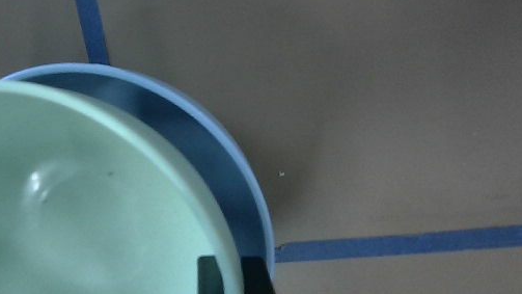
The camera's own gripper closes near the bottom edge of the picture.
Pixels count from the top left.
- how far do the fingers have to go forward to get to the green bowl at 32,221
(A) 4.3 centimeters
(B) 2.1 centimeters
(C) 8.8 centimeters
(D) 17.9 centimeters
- (A)
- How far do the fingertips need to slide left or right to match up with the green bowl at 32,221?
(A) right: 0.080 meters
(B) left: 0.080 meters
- (B)
